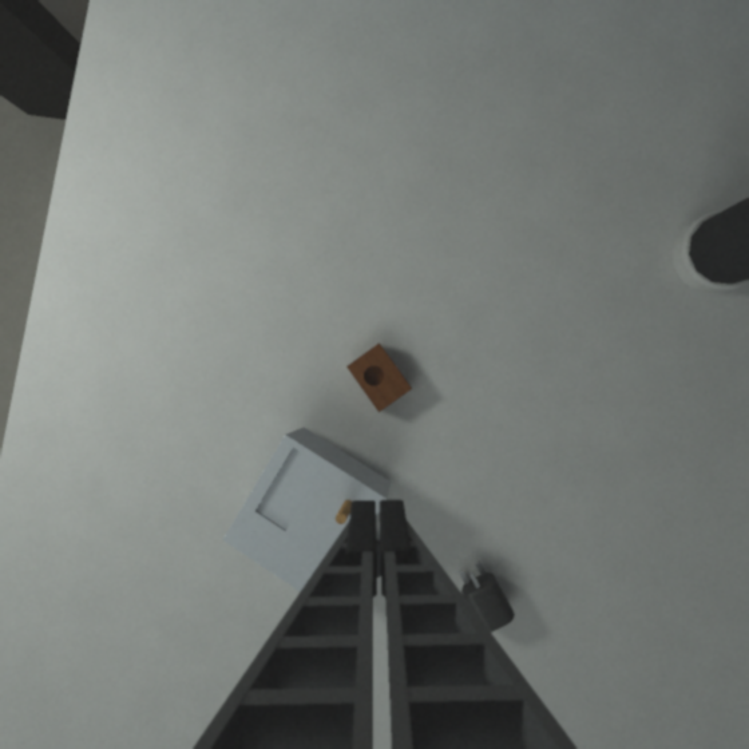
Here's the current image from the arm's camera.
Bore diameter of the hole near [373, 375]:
2.4 cm
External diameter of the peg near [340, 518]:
1.1 cm
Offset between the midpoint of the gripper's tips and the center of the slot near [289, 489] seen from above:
13.5 cm
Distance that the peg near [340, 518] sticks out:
4.5 cm
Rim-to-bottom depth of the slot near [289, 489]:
0.5 cm
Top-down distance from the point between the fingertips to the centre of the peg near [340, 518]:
9.8 cm
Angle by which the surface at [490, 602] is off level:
1°
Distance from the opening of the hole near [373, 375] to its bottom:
1.3 cm
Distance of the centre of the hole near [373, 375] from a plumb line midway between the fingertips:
6.3 cm
